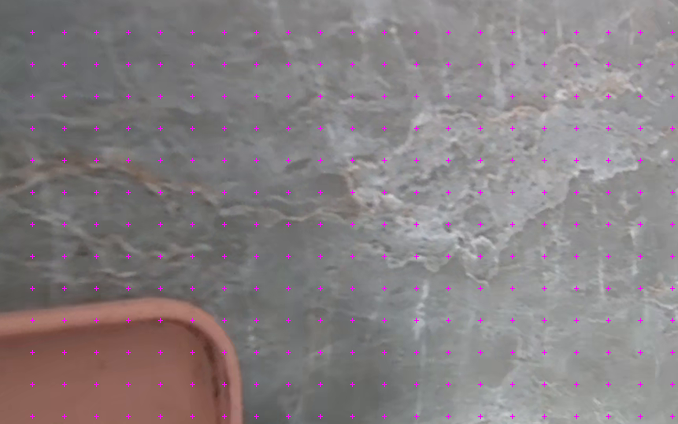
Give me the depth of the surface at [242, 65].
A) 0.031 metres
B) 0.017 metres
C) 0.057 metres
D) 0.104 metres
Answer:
D
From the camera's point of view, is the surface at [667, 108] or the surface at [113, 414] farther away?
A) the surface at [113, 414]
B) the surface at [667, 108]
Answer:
B
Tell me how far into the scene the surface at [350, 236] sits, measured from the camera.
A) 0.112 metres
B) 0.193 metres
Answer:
A
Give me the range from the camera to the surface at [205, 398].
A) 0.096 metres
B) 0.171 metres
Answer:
A
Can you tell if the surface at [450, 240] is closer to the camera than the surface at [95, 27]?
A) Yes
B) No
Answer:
B
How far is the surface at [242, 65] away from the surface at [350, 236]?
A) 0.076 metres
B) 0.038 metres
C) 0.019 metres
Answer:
B
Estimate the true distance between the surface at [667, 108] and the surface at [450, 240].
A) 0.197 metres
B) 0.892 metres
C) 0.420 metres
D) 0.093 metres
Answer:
D
